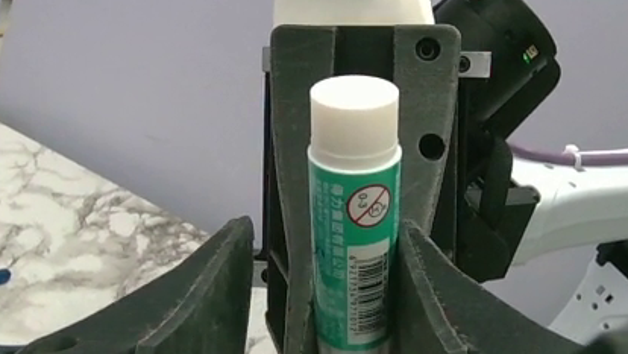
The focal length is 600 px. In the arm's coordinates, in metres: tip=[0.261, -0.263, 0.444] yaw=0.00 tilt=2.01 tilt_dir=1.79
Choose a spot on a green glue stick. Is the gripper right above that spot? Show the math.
Green glue stick: at (355, 151)
Spot straight below the gripper: (303, 272)
Gap right in the image ≈ -0.005 m, after correcting for the viewing angle (in raw pixels, the point is right of the landing spot)
Gap up in the image ≈ -0.023 m, after correcting for the viewing angle (in raw pixels, the point is above the landing spot)
Image right, in the arm's axes = (cos(yaw), sin(yaw)) = (cos(0.00), sin(0.00)) = (1.000, 0.000)
Image up, in the arm's axes = (-sin(yaw), cos(yaw)) = (0.000, 1.000)
Move = gap right × image right + gap up × image up = -0.005 × (1.000, 0.000) + (-0.023) × (0.000, 1.000) = (-0.005, -0.023) m
Goal = tip + move = (0.261, -0.263) + (-0.005, -0.023) = (0.256, -0.286) m
Distance to move = √((-0.005)² + (-0.023)²) = 0.024 m
Lined up (within 0.02 m)? 0.024 ≥ 0.02, so no
